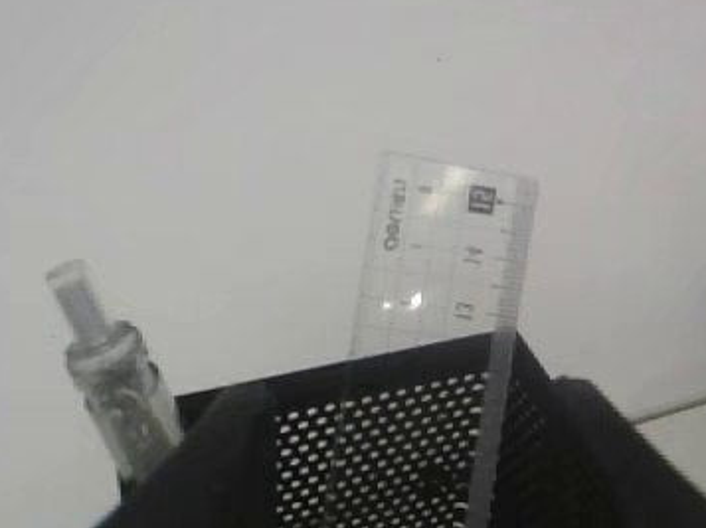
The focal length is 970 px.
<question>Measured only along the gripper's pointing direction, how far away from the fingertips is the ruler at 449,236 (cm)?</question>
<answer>Around 5.2 centimeters.</answer>
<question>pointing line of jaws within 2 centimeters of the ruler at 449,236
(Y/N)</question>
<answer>Y.</answer>
